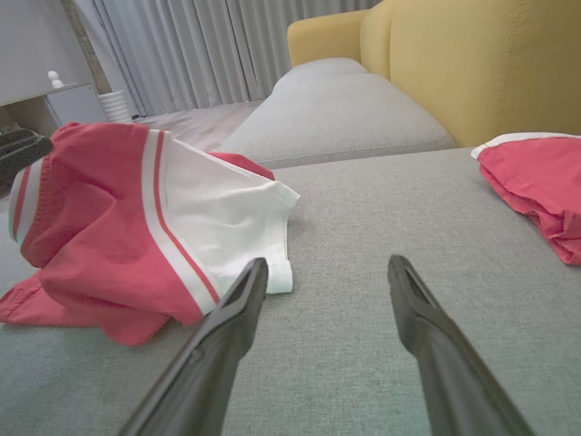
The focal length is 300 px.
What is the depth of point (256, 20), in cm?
305.2
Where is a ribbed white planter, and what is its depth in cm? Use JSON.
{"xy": [112, 100], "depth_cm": 276.4}
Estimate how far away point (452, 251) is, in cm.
23.8
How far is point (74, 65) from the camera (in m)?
2.69
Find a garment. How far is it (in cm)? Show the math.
Position in the image: (144, 217)
Endpoints: (134, 344), (168, 133)
Apparent size = √((168 - 134)² + (344 - 133)²) = 214 px
Actual size ≈ 15.6 cm
Depth = focal length · actual size / apparent size = 300 · 15.6 / 214 = 21.9 cm
